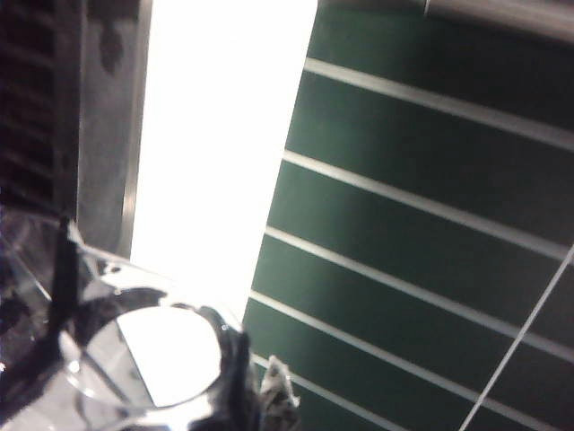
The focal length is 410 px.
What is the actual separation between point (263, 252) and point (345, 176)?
114 mm

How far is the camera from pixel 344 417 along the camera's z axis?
42.3 cm

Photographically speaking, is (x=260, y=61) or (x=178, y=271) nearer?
(x=260, y=61)

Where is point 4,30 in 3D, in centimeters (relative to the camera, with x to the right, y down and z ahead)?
(-14.4, -9.2, 20.3)

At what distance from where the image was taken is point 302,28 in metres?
0.311

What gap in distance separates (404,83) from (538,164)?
0.111 m

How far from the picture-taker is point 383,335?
1.241ft

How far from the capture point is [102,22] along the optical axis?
0.195m

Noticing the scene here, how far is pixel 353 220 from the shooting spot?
35.3 centimetres

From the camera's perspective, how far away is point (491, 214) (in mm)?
313

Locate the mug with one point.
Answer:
[134,360]

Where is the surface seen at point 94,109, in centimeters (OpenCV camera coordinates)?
(-10.1, -5.4, 21.0)

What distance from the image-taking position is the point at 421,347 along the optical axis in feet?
1.209

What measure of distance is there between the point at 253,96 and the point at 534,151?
8.53 inches

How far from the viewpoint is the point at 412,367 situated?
1.240ft

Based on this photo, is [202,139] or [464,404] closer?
[202,139]

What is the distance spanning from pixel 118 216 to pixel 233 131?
0.133 m

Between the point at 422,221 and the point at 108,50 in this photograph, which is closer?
the point at 108,50
